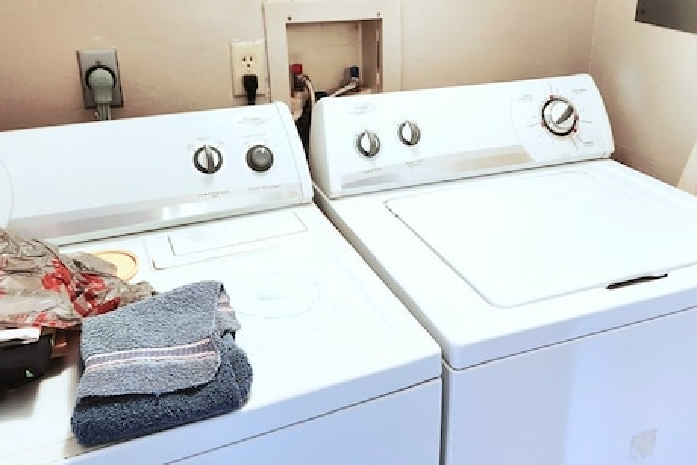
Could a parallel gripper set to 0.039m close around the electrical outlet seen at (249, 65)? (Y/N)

N.

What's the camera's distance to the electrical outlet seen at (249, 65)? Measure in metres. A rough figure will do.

1.7

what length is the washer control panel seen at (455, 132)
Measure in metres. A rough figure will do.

0.6

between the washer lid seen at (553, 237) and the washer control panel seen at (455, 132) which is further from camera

washer control panel

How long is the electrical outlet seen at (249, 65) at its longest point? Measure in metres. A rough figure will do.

0.1

